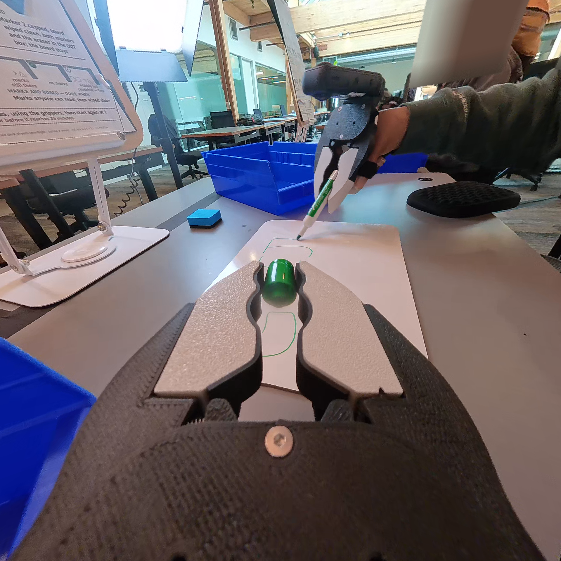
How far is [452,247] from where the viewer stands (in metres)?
0.327

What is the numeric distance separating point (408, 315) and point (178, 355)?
220mm

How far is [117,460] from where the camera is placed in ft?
0.164

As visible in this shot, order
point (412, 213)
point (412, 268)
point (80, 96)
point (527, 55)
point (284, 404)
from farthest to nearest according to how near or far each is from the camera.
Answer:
point (527, 55) > point (412, 213) > point (80, 96) > point (412, 268) > point (284, 404)

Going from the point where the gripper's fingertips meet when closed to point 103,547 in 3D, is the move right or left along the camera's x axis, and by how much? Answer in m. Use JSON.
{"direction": "left", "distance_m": 0.028}

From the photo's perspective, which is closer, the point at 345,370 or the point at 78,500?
the point at 78,500

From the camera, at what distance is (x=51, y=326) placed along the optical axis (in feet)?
0.837

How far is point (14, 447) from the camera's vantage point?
0.396 ft

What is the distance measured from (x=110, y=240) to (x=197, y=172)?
4.195 meters

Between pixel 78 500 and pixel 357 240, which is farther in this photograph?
pixel 357 240

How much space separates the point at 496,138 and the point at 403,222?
162 millimetres

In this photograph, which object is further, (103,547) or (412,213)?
(412,213)

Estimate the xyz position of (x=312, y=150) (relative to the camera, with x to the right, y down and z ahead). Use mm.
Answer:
(78, -320, 581)

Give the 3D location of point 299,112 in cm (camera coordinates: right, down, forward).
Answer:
(8.0, -72.1, 101.1)

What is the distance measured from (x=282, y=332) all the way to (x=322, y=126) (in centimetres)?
271.5

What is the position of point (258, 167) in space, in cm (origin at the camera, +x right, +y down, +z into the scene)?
(-4.0, -21.0, 43.6)

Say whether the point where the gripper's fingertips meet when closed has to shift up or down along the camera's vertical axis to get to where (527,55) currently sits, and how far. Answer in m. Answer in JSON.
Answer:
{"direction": "up", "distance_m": 0.859}

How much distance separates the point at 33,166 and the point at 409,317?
0.448 meters

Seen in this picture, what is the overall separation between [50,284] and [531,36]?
64.55 inches

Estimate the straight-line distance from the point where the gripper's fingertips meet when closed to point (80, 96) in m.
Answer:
0.407

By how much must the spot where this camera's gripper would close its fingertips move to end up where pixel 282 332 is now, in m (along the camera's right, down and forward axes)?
(0.002, 0.058, 0.077)

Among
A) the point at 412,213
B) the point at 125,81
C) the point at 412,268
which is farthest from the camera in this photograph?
the point at 125,81

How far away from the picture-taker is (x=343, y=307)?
0.306 ft

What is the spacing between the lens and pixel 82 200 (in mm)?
1941

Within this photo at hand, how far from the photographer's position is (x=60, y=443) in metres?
0.113

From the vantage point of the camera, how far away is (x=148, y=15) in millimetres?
555

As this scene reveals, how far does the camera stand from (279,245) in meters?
0.366
